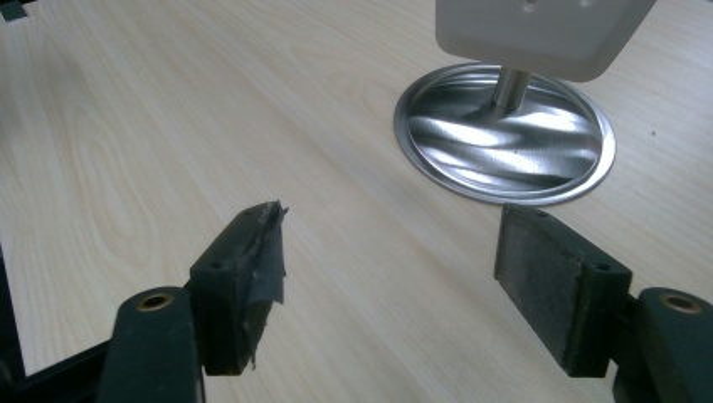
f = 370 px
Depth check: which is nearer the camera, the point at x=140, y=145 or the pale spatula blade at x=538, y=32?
The pale spatula blade at x=538, y=32.
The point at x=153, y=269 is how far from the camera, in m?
0.202 m.
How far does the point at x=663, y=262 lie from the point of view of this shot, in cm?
19.1 cm.
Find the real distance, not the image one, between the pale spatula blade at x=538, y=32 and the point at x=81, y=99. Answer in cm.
33.3 cm.
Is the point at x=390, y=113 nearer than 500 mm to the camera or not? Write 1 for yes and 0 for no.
1
